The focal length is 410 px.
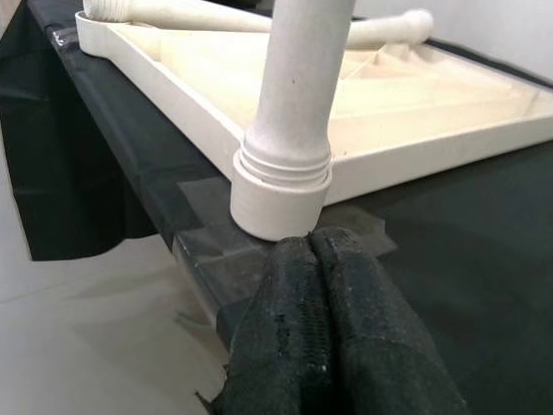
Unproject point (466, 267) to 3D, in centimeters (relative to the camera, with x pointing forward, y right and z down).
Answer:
(21.3, 10.3, 3.3)

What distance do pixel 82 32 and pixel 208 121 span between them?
9.76 inches

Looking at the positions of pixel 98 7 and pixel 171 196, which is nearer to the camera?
pixel 171 196

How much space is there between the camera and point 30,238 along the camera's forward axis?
2.547 ft

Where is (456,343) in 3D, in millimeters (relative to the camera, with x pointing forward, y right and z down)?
(170, 78, 59)

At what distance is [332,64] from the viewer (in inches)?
6.30

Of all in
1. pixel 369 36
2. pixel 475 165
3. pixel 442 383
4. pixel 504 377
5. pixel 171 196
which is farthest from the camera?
pixel 369 36

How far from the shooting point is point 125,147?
10.58 inches

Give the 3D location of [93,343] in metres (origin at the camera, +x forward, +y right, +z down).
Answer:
(0.843, -0.379, 0.285)

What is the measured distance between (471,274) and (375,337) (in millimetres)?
175

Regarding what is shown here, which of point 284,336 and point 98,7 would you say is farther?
point 98,7

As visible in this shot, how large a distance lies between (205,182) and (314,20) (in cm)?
12.2

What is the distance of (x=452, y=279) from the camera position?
0.667 ft

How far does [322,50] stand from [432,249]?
0.421ft

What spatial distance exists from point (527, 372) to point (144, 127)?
269 mm

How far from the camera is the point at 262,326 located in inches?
2.49

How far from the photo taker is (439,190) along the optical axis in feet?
0.900

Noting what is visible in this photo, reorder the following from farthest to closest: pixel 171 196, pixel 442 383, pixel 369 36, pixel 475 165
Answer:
pixel 369 36
pixel 475 165
pixel 171 196
pixel 442 383

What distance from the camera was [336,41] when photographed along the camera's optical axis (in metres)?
0.155

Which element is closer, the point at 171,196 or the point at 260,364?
the point at 260,364

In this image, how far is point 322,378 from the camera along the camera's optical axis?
0.188 feet

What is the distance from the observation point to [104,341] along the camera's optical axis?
84.9cm

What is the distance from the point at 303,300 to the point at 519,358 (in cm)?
15.1
